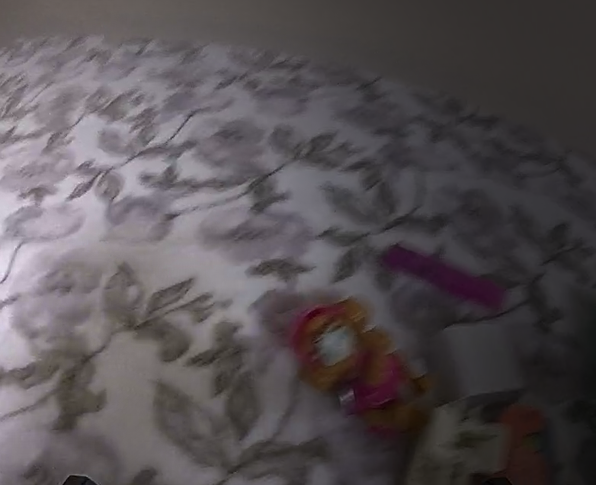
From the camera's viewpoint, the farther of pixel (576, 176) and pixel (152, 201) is pixel (576, 176).
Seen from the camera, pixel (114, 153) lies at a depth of 37 cm.
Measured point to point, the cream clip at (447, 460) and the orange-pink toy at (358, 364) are 6 cm apart.
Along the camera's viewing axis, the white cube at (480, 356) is 23 cm out.
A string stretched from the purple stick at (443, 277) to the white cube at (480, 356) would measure 7 cm.
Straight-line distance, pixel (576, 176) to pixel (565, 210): 7 cm.
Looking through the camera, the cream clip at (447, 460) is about 17 cm away.
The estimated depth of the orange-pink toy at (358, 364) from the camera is 21 cm.
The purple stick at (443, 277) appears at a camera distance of 28 cm.
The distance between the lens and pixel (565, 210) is 36 cm.
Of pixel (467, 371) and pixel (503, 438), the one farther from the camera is pixel (467, 371).
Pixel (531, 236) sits 33 cm from the camera.
